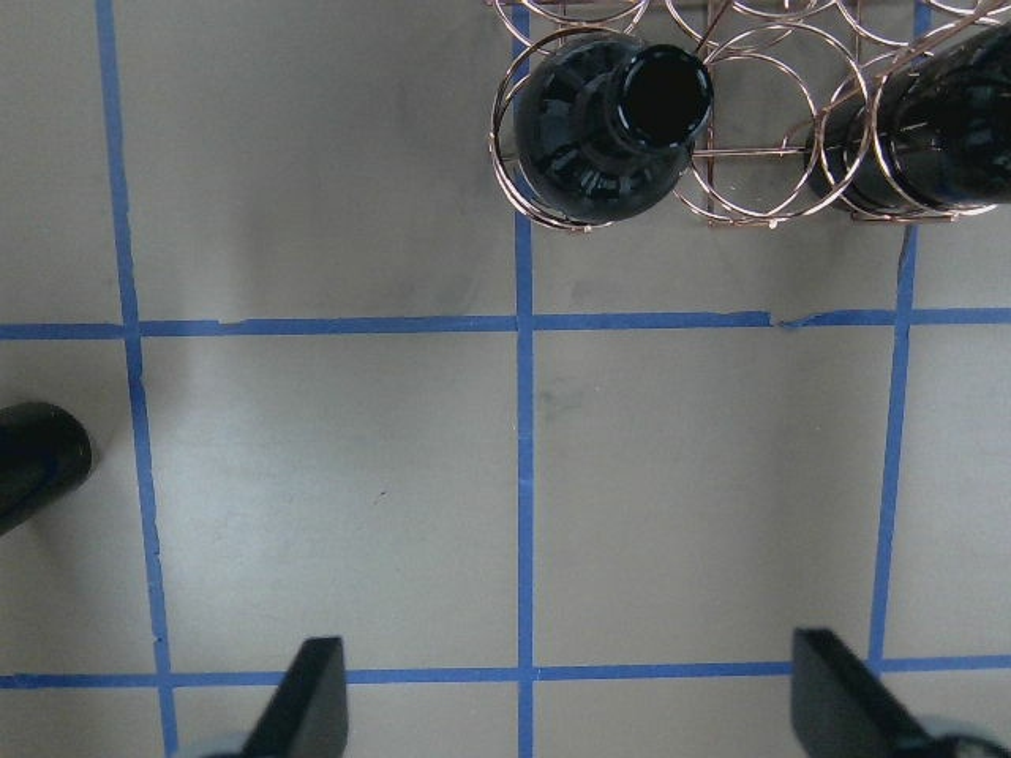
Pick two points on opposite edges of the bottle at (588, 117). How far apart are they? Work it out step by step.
Physical size ≈ 7.1 cm
Edge pixels: (523, 87), (687, 162)
Size in pixels = √((687 - 523)² + (162 - 87)²) = 180 px
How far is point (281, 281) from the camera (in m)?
0.452
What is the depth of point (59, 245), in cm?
44.7
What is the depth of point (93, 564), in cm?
48.1
